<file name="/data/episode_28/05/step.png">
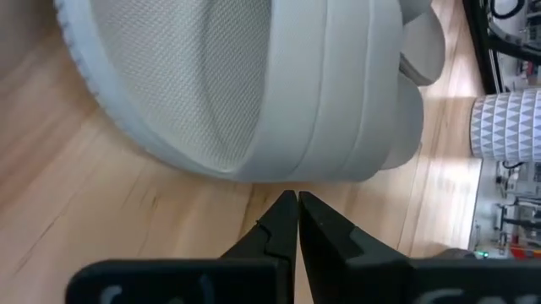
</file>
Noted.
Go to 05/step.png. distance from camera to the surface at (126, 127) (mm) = 100
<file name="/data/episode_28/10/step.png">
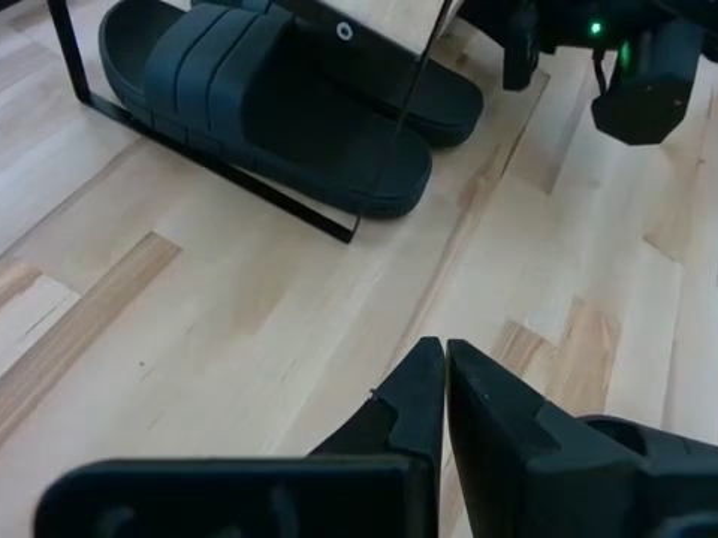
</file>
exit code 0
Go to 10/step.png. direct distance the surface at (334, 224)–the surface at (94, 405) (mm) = 171
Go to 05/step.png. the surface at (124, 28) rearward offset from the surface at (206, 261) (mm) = 58
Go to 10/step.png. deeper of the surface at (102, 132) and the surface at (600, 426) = surface at (102, 132)
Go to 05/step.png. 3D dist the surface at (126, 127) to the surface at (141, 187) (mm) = 24
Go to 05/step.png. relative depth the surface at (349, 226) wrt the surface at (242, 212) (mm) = -71
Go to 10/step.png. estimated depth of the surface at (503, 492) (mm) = 63
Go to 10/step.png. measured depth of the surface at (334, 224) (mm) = 329
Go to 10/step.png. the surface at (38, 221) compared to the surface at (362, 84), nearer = surface at (38, 221)
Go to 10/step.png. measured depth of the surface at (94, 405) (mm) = 261
